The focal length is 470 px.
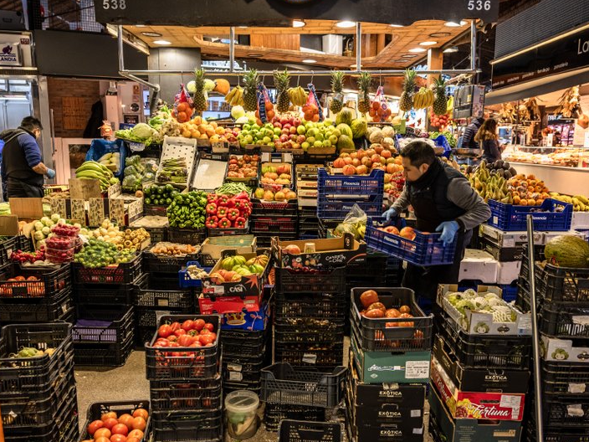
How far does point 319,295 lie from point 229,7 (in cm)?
317

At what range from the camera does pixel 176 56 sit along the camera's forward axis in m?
8.34

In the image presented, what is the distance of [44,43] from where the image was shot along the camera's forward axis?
1024 cm

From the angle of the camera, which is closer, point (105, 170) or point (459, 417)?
point (459, 417)

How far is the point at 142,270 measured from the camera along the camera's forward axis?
501 centimetres

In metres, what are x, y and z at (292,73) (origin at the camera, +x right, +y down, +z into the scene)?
(-0.03, -2.11, 6.72)

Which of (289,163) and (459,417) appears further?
(289,163)

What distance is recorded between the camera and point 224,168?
23.4 feet

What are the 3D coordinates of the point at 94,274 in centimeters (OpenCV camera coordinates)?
(-195, 52, 462)

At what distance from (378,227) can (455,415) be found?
68.7 inches

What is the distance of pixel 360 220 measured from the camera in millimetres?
5005

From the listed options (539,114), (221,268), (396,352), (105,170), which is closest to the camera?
(396,352)

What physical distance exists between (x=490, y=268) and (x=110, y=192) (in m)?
4.83

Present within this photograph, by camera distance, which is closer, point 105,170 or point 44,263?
point 44,263

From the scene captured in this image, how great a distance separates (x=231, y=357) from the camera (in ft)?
12.5

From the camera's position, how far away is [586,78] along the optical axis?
28.6 feet

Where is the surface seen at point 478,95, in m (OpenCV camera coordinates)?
(2.59, -1.78, 6.66)

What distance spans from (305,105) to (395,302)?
4637mm

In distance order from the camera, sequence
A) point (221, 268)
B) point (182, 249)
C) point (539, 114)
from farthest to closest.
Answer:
point (539, 114)
point (182, 249)
point (221, 268)

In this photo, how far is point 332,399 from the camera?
11.6 ft

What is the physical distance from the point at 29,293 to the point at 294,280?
7.91 ft

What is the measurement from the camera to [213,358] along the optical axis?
3.11 metres

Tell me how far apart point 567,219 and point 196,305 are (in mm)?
4016
